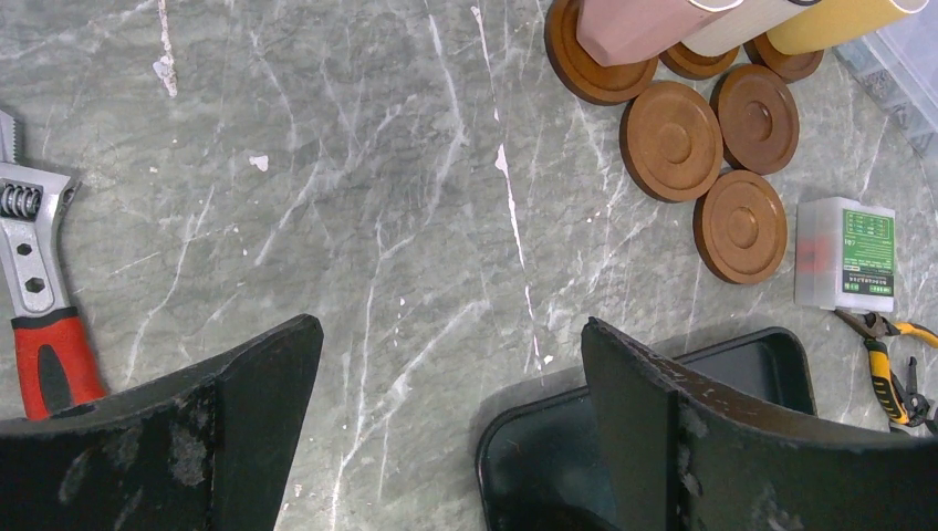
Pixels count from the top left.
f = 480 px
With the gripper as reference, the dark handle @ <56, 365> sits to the left.
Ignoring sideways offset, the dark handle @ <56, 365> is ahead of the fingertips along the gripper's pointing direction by 4.3 cm.
